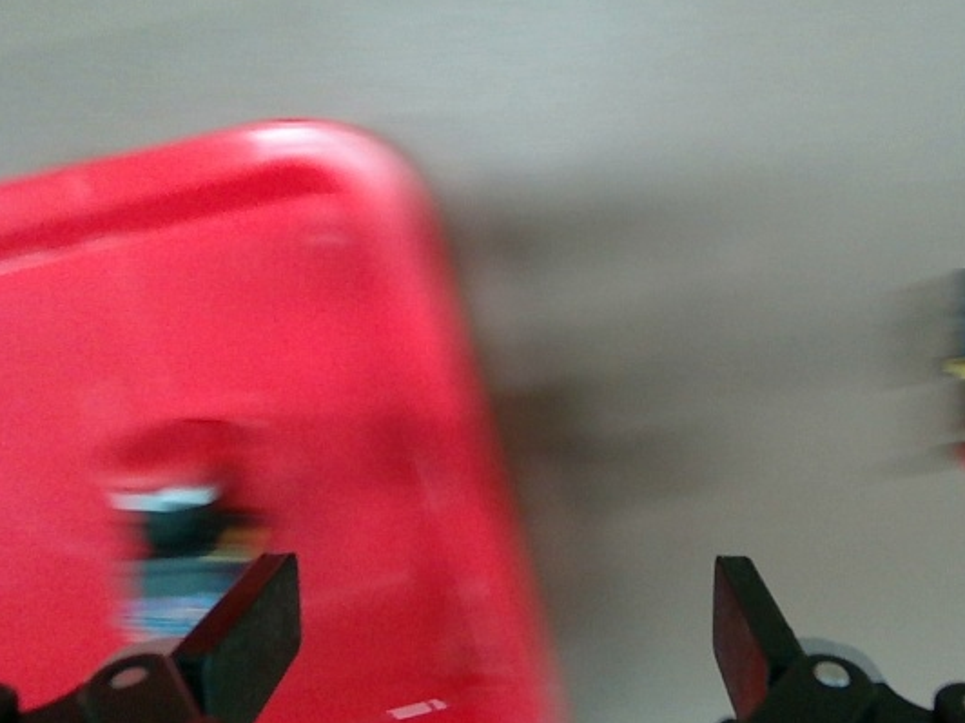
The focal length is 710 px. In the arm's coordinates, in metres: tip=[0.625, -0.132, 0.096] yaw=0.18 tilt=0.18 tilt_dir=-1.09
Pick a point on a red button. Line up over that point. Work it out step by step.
Red button: at (176, 535)
Spot straight below the gripper: (511, 397)
Error right in the image: about -0.116 m
Error up in the image: about -0.034 m
Image right, in the arm's axes = (cos(yaw), sin(yaw)) = (cos(0.18), sin(0.18)) = (0.984, 0.179)
Image up, in the arm's axes = (-sin(yaw), cos(yaw)) = (-0.179, 0.984)
Move = error right * image right + error up * image up = -0.116 * (0.984, 0.179) + (-0.034) * (-0.179, 0.984) = (-0.108, -0.054) m
Target = tip + move = (0.625, -0.132) + (-0.108, -0.054) = (0.517, -0.186) m
Distance to move = sqrt((-0.108)^2 + (-0.054)^2) = 0.121 m
Lined up to begin with (within 0.02 m)? 0.121 >= 0.02, so no
